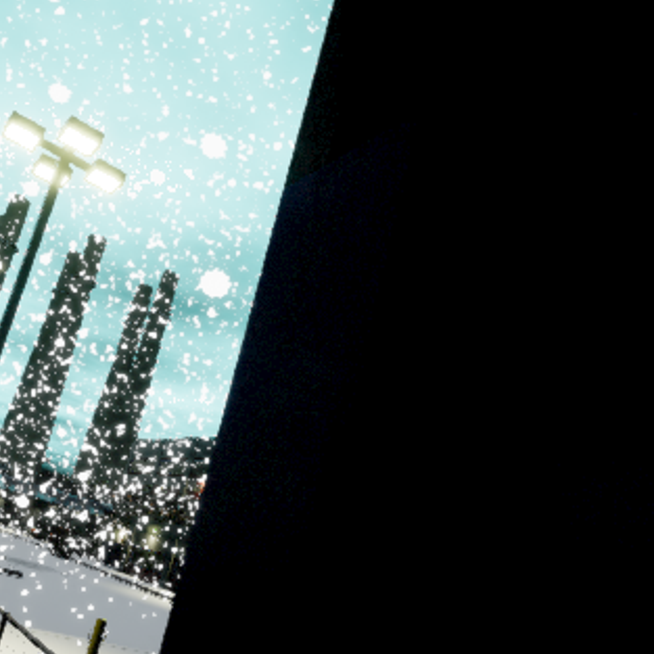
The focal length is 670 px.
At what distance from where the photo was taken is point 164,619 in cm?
2869

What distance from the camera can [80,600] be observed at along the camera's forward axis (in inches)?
1047

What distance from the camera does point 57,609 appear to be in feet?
72.2

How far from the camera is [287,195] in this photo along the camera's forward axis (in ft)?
12.8

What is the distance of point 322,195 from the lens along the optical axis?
11.7 feet

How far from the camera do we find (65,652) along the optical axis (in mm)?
13617

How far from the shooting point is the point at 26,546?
185 feet
